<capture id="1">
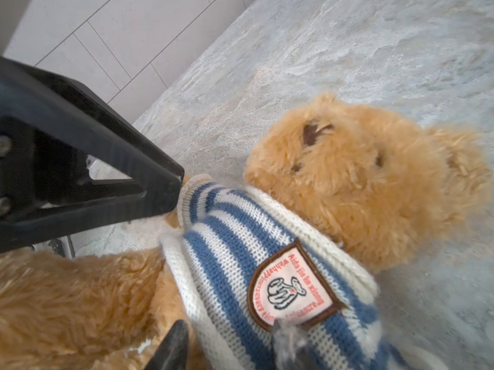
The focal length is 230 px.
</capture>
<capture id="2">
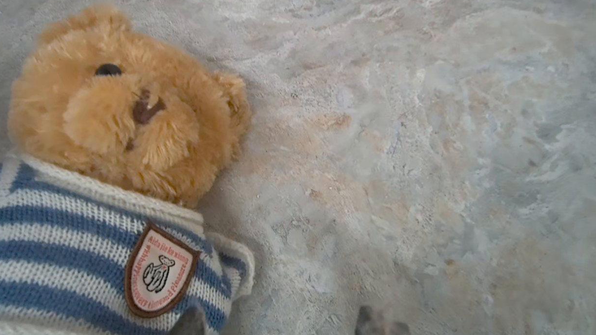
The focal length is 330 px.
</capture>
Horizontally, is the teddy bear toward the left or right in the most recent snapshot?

left

